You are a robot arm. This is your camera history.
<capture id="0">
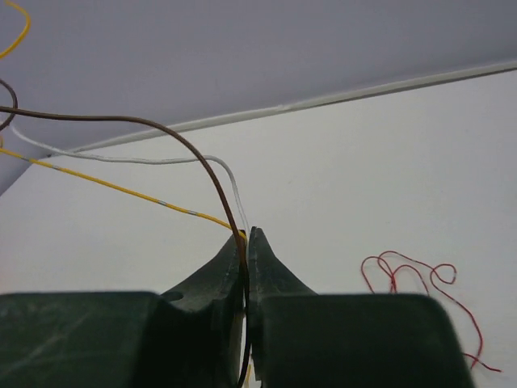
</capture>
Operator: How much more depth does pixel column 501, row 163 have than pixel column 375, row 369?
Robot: Approximately 13.2 in.
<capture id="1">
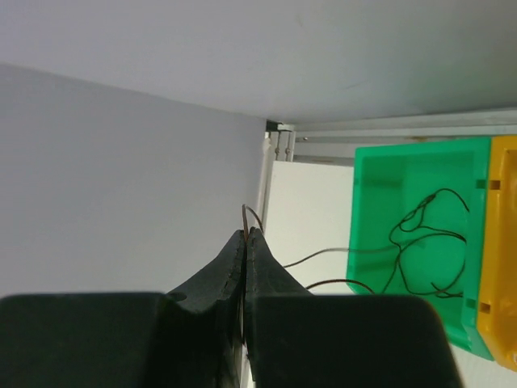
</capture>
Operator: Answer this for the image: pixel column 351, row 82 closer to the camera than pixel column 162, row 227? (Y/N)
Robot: Y
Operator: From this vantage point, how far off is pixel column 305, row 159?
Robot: Looks like 20.6 in.
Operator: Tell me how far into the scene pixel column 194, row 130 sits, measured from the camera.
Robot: Approximately 20.5 in.
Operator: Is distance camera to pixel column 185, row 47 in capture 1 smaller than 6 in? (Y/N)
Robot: N
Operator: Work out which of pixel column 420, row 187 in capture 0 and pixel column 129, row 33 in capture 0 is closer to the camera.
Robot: Pixel column 420, row 187 in capture 0.
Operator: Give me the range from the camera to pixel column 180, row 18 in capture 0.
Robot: 21.0 in or so.
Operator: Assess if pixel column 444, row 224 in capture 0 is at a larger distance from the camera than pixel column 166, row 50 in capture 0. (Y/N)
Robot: N
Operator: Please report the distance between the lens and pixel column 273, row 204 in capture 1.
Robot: Somewhere near 22.2 in.
